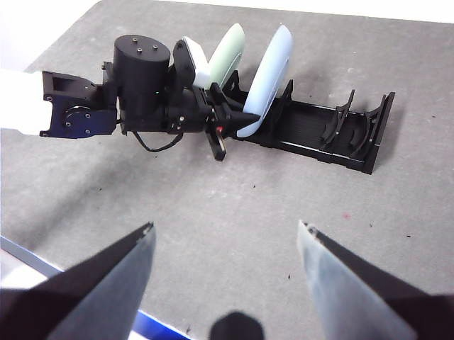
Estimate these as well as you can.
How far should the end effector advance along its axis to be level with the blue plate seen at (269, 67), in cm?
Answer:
38.0 cm
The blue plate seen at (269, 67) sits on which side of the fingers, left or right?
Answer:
right
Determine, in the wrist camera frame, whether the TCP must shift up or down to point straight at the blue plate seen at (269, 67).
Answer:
up
